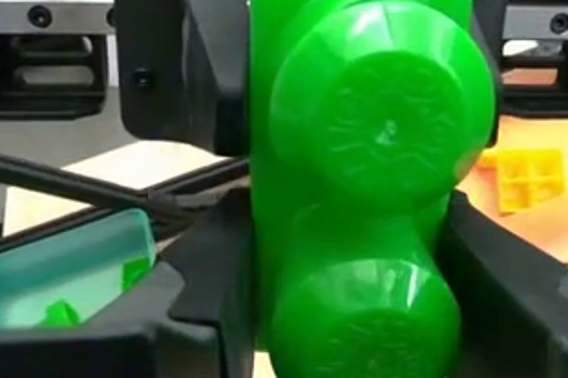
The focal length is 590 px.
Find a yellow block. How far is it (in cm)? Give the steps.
Pixel: (526, 176)
Opposite edges: (495, 180), (565, 180)
Span in pixels = 565 - 495 = 70 px
True span ≈ 6.6 cm
Distance = focal length * true span / span in pixels = 590 * 6.6 / 70 = 55.6 cm
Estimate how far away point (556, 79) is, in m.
0.19
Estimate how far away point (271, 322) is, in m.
0.08
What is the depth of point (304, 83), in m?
0.07
